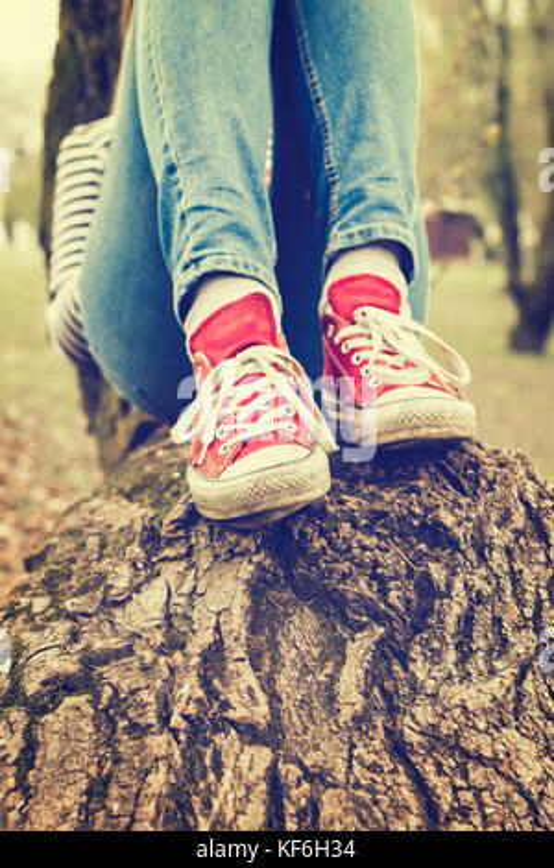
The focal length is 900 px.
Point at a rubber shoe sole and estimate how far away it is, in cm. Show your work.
Position in the image: (261, 492)
Endpoints: (196, 505), (329, 477)
Size in the image = √((329 − 196)² + (505 − 477)²) = 136 px
Actual size ≈ 9.4 cm
Distance = focal length × actual size / size in the image = 900 × 9.4 / 136 = 62.2 cm
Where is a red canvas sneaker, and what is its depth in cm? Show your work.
Position in the image: (252, 420)
Endpoints: (235, 301), (264, 523)
Size in the image = √((264 − 235)² + (523 − 301)²) = 224 px
Actual size ≈ 16.5 cm
Distance = focal length × actual size / size in the image = 900 × 16.5 / 224 = 66.3 cm
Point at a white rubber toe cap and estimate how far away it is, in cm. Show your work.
Position in the image: (264, 460)
Endpoints: (222, 473), (307, 449)
Size in the image = √((307 − 222)² + (473 − 449)²) = 88 px
Actual size ≈ 6.2 cm
Distance = focal length × actual size / size in the image = 900 × 6.2 / 88 = 63.4 cm
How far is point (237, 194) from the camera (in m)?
0.665
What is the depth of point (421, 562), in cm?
65.4
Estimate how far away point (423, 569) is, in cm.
64.9
